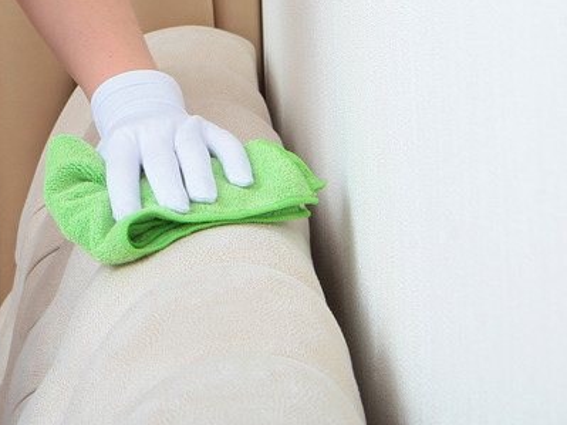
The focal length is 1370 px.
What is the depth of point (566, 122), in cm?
69.7
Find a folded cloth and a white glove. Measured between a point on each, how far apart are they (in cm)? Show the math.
Folded cloth: pixel (155, 219), depth: about 110.7 cm
White glove: pixel (159, 144), depth: about 120.4 cm
Difference across the image: about 6.1 cm
Depth difference = 120.4 - 110.7 = 9.7 cm
Total distance = sqrt(difference across the image^2 + depth difference^2) = sqrt(6.1^2 + 9.7^2) = 11.5 cm
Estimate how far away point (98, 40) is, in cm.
143.0
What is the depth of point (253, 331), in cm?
91.8
